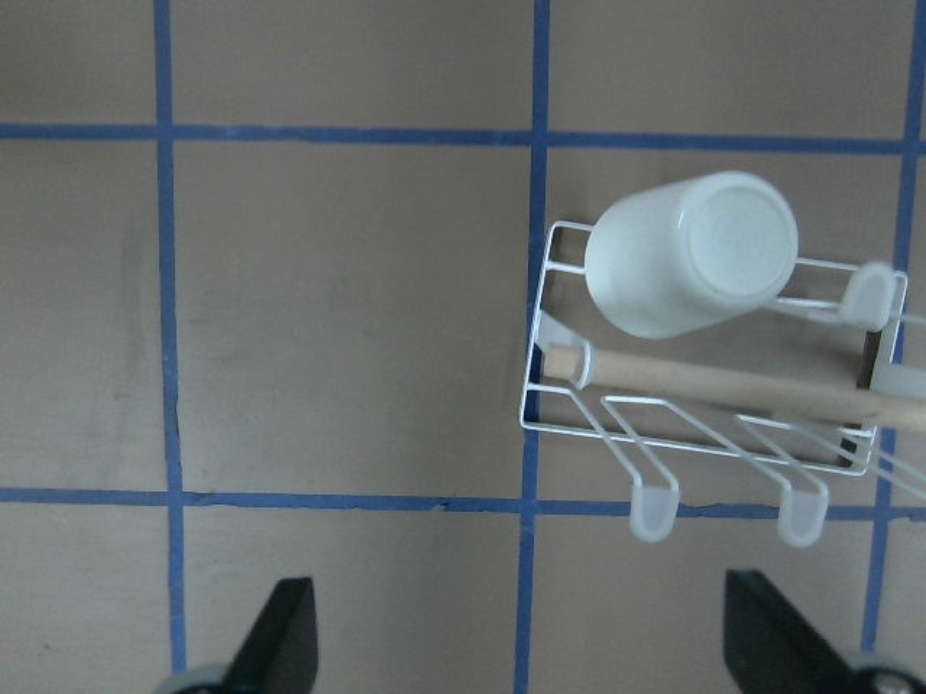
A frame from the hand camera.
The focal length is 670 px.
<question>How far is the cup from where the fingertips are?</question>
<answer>about 0.163 m</answer>
